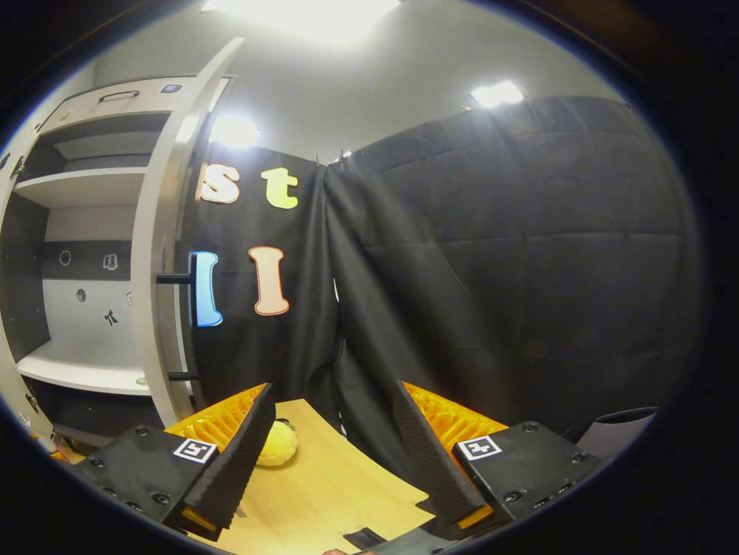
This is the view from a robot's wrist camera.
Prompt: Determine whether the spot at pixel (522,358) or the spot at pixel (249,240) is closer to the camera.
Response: the spot at pixel (522,358)

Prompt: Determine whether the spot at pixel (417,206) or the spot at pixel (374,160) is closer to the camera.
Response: the spot at pixel (417,206)

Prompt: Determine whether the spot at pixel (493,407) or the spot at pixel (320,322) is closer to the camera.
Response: the spot at pixel (493,407)

